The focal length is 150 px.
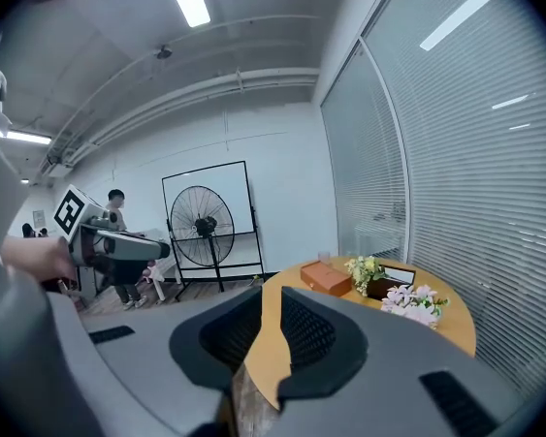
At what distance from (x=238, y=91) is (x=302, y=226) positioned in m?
2.152

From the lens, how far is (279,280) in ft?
2.802

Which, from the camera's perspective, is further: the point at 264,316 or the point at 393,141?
the point at 393,141

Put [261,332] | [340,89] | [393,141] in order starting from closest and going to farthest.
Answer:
[261,332]
[393,141]
[340,89]

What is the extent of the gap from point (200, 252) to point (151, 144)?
6.920 feet

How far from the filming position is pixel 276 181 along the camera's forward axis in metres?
2.067

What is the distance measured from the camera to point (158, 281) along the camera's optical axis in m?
1.796

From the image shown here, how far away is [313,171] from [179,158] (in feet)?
6.924

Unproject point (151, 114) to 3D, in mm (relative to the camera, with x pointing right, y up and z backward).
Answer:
(-1890, 1618, -1595)

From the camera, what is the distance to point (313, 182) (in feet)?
6.711

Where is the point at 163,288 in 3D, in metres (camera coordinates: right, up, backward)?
(-1.997, -1.278, -2.159)

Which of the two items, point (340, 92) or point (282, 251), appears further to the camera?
point (282, 251)

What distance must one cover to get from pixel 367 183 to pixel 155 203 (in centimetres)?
299.8

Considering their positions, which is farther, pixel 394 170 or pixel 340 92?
pixel 340 92

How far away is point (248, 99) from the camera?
1926mm

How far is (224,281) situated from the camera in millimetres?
2336

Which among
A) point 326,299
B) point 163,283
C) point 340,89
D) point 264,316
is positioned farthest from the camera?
point 163,283

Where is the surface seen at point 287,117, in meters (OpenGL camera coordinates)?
(0.221, 1.532, -1.960)

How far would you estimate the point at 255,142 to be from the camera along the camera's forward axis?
2014 mm

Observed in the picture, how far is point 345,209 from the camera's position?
1.645m

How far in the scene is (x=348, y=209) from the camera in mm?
1583

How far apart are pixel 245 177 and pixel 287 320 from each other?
1.855 metres

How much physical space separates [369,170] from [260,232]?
1.594 meters
